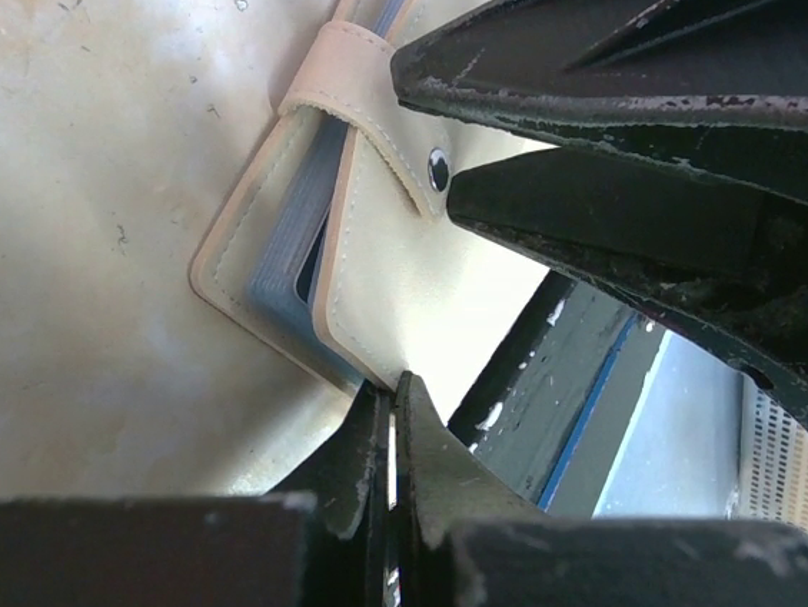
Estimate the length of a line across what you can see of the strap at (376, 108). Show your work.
Actual size: about 4.1 cm
Endpoints: (306, 58), (449, 161)
Apparent size = sqrt((449 - 306)^2 + (161 - 58)^2) = 176 px
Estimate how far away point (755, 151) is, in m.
0.082
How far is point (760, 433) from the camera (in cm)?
71.4
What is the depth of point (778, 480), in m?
0.726
